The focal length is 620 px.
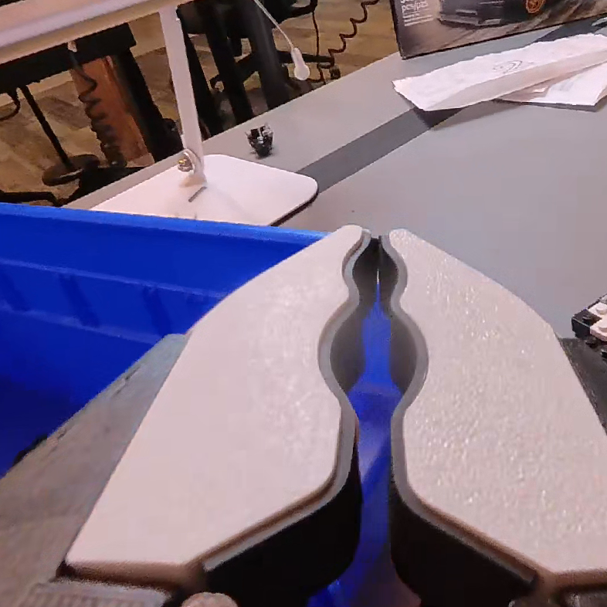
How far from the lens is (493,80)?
463mm

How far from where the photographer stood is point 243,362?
0.300ft

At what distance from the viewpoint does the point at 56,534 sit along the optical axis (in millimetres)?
71

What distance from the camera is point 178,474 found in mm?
76

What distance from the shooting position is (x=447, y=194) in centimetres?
39.1
